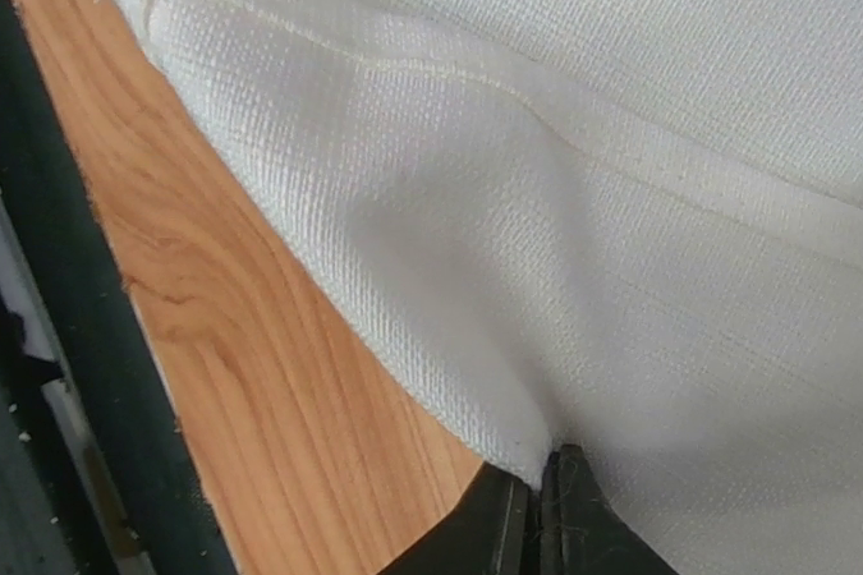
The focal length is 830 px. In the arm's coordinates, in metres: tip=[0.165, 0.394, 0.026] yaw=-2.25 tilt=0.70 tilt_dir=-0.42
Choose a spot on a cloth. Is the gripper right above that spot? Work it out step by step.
Cloth: at (825, 206)
Spot straight below the gripper: (532, 455)
Gap right in the image ≈ 0.048 m
Gap up in the image ≈ 0.045 m
Image right, in the arm's axes = (cos(yaw), sin(yaw)) = (cos(-2.25), sin(-2.25)) = (-0.628, -0.778)
Image up, in the arm's axes = (-sin(yaw), cos(yaw)) = (0.778, -0.628)
Move = gap right × image right + gap up × image up = 0.048 × (-0.628, -0.778) + 0.045 × (0.778, -0.628) = (0.005, -0.066) m
Target = tip + move = (0.165, 0.394) + (0.005, -0.066) = (0.170, 0.328) m
Length of the move = √(0.005² + (-0.066)²) = 0.066 m
Lined up (within 0.02 m)? 0.066 ≥ 0.02, so no
